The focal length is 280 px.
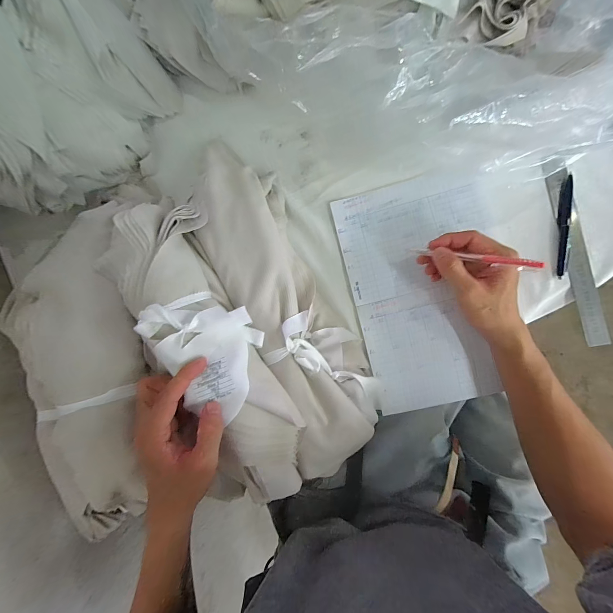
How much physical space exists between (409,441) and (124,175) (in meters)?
0.572

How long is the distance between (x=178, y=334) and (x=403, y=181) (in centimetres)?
34.9

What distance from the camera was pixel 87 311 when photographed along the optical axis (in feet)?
0.966

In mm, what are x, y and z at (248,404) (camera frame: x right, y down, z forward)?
(-60, 101, 290)

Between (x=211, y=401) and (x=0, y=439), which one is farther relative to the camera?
(x=0, y=439)

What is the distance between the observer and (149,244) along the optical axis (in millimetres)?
306

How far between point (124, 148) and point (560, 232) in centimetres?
61.1

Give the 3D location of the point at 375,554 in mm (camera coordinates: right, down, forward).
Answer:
(81, 288, 327)

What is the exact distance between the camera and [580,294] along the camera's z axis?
0.360 metres

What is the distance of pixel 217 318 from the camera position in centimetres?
28.2

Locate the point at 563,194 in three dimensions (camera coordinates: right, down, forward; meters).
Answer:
(0.334, -0.145, 0.365)

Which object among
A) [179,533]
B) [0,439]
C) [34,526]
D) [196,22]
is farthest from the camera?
[34,526]

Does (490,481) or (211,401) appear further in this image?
(490,481)

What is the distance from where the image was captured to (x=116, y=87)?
0.384 metres

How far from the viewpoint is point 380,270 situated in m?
0.389

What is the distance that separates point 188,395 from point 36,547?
44.2 cm

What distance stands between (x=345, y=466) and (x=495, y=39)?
56.5cm

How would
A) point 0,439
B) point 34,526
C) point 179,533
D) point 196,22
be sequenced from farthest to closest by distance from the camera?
point 34,526
point 0,439
point 196,22
point 179,533

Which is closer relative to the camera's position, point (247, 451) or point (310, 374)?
point (247, 451)

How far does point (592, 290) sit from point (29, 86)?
0.742m

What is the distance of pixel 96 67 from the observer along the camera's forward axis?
367 millimetres

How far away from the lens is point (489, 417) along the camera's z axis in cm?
47.5

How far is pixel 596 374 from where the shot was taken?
99.7cm
